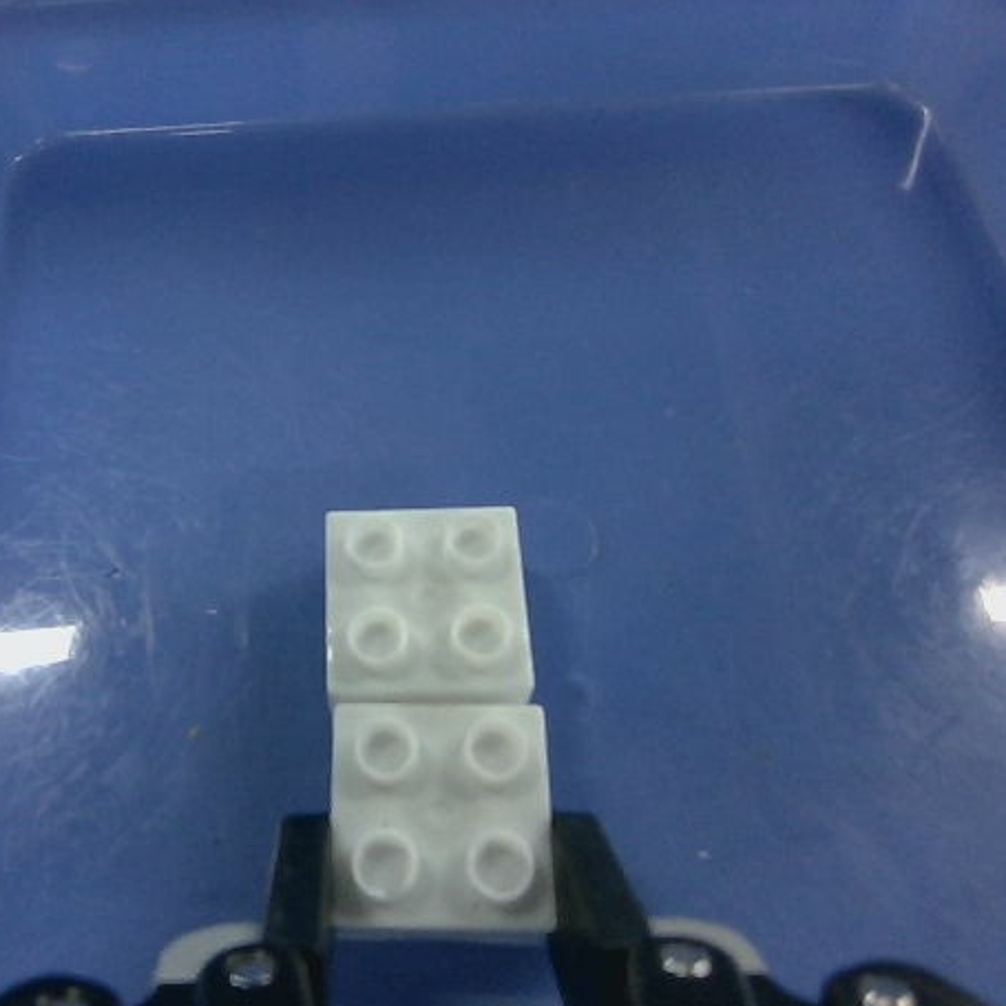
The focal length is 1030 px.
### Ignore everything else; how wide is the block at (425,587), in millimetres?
31 mm.

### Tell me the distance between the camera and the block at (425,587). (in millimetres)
163 mm.

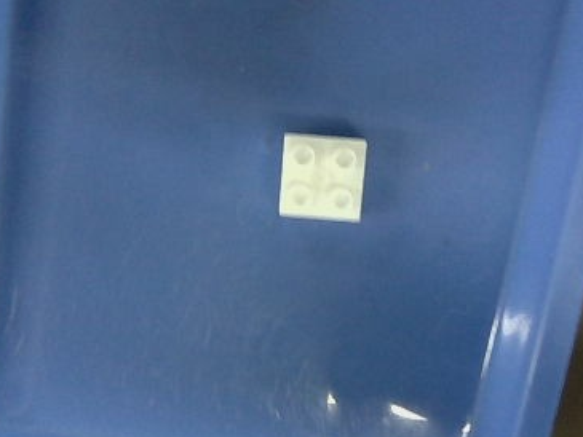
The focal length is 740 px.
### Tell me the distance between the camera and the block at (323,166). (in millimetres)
287 mm.

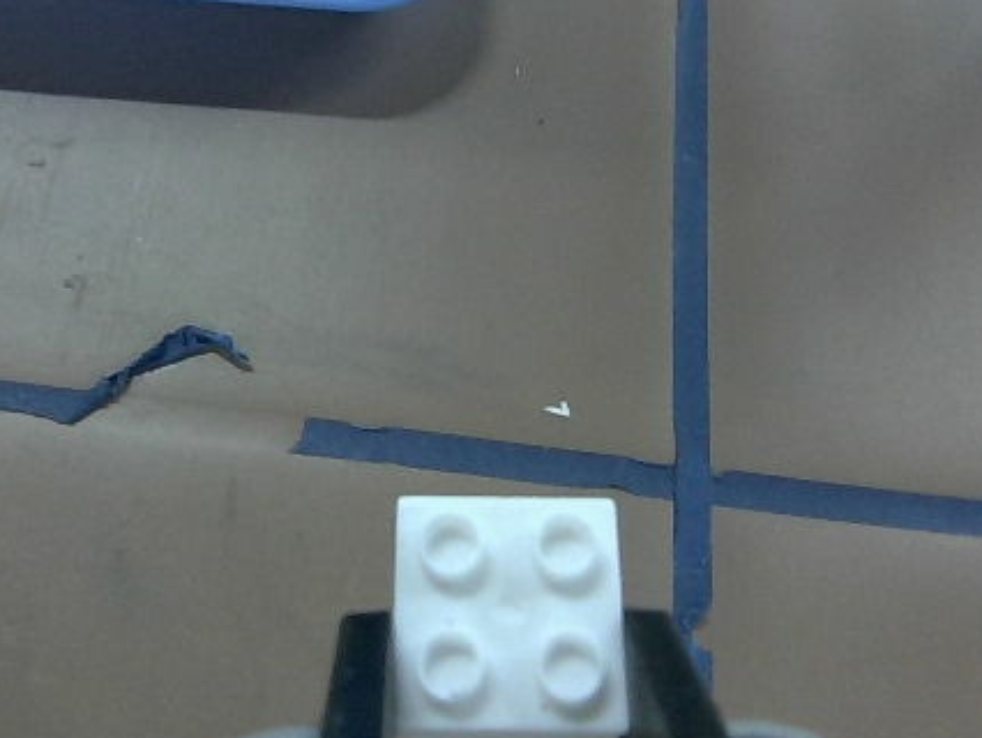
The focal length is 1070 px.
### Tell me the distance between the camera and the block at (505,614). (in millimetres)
147 mm.

